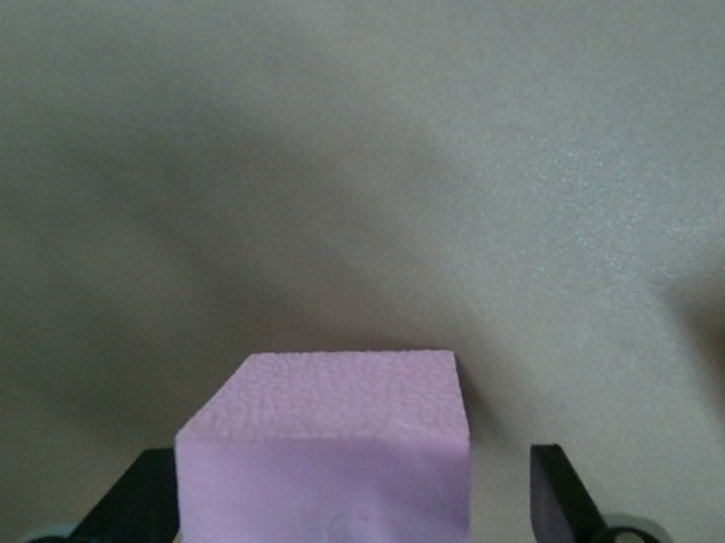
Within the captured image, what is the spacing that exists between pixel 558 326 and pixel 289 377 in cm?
7.8

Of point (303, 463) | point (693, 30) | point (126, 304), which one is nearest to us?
point (303, 463)

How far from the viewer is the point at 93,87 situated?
0.17 metres

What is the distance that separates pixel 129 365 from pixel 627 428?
149 mm

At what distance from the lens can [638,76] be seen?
159 mm

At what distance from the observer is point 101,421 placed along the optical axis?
188mm

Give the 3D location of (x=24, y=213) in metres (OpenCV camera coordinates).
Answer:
(-0.098, -0.017, 0.178)

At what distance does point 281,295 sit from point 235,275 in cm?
1.5

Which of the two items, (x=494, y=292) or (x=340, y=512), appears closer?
(x=340, y=512)

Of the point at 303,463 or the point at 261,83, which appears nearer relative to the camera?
the point at 303,463

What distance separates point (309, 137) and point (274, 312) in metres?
0.05

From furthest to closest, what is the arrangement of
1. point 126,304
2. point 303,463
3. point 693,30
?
point 126,304 → point 693,30 → point 303,463

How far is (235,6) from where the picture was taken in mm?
164

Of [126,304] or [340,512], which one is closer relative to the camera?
[340,512]

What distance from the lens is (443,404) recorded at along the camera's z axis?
134 millimetres

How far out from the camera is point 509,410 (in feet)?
0.58

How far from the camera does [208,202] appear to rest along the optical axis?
174 mm

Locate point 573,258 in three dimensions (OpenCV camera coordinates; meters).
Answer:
(0.060, -0.004, 0.169)

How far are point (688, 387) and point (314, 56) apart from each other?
14.4 centimetres

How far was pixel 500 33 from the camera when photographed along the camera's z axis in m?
0.16

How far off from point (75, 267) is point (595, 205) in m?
0.15

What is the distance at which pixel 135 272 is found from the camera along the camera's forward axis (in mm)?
179

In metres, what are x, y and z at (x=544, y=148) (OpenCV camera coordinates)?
(0.051, -0.035, 0.164)
